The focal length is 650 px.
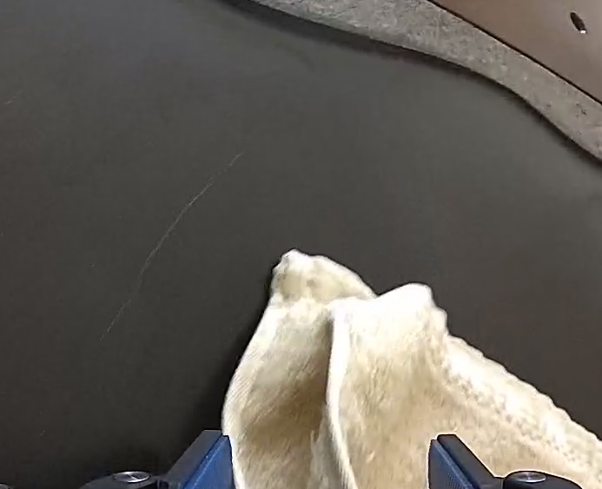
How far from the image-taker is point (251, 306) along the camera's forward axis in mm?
206

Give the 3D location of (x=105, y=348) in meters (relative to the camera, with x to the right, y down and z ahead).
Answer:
(-0.055, 0.029, 0.176)

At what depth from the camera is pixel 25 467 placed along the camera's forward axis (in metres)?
0.153

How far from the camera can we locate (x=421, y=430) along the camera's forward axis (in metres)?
0.188

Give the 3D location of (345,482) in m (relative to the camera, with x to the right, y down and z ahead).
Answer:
(0.010, 0.055, 0.143)

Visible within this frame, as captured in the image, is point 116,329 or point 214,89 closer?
point 116,329

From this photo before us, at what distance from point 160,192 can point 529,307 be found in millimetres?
174

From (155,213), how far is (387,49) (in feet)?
0.466

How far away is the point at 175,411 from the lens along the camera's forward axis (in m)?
0.181

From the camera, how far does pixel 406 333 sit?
182 mm

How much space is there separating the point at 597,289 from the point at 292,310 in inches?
8.06

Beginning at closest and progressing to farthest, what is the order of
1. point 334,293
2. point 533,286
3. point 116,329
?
point 116,329 → point 334,293 → point 533,286

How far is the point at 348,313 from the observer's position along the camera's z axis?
0.173 metres

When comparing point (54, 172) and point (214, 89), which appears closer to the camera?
point (54, 172)

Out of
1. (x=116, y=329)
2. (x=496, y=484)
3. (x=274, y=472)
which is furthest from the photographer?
(x=116, y=329)

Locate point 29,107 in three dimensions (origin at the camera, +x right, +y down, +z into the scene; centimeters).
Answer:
(-8.4, -4.3, 18.6)

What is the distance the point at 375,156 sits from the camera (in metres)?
0.257

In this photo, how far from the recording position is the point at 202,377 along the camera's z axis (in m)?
0.189

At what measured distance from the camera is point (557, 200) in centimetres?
32.2

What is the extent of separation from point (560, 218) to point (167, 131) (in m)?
0.210

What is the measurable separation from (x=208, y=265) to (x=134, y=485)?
110 mm

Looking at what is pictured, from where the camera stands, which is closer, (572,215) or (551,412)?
(551,412)

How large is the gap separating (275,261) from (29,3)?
12.3 cm
